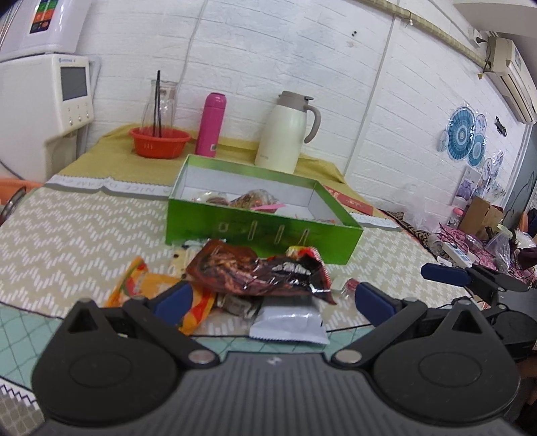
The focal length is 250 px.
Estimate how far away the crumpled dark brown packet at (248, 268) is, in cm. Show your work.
True size ~ 14.6 cm
Endpoints: (189, 263), (329, 277)
Size in the image = sqrt((329 - 189)**2 + (277 - 263)**2) = 141 px
Depth = focal length * true size / size in the image = 250 * 14.6 / 141 = 25.9 cm
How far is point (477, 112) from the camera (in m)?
0.984
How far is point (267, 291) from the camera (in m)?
0.232
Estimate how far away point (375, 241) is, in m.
0.505
